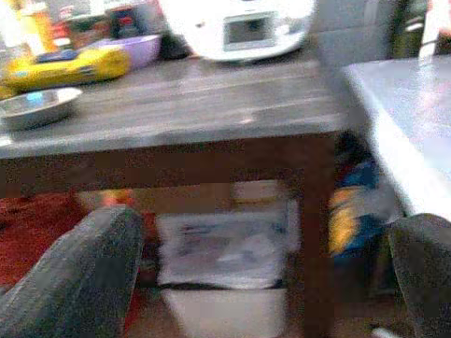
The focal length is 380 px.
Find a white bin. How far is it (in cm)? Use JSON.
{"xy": [222, 313], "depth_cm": 103.1}
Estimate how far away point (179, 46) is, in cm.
101.1
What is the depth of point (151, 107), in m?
0.617
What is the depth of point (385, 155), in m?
0.453
